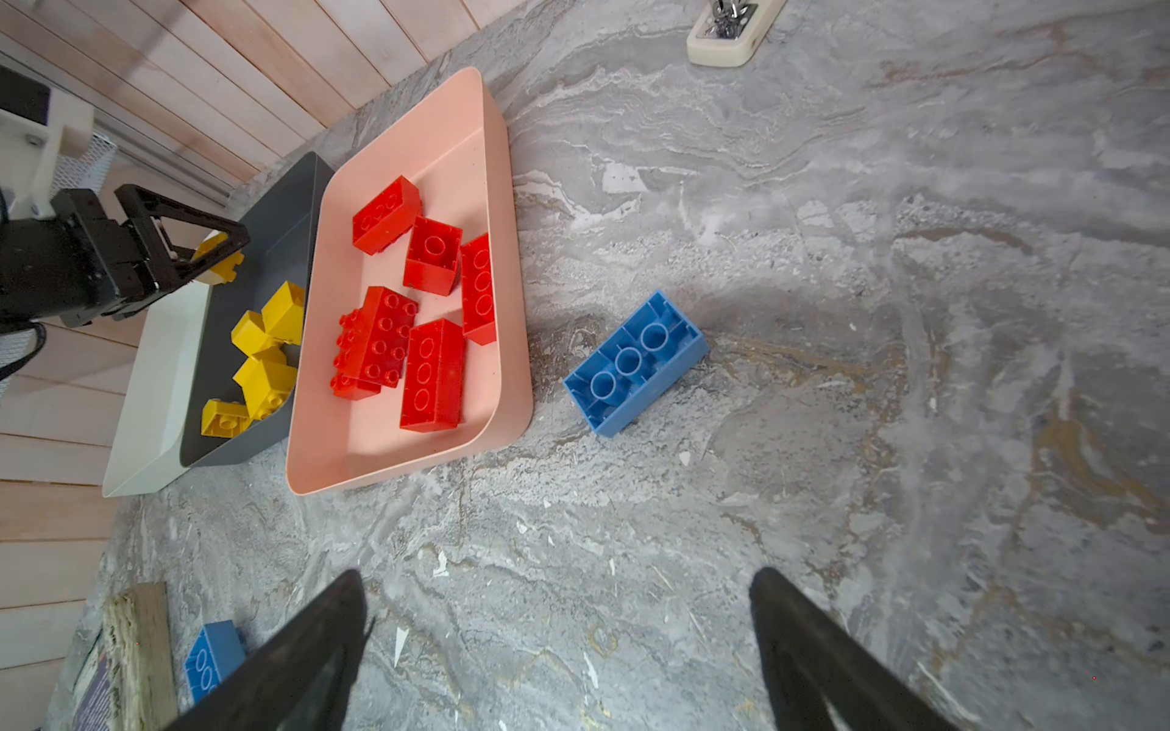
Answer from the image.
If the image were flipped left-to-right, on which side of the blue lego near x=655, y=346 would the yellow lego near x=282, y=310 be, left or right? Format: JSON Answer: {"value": "right"}
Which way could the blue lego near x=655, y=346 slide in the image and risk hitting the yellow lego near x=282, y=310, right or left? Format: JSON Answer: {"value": "left"}
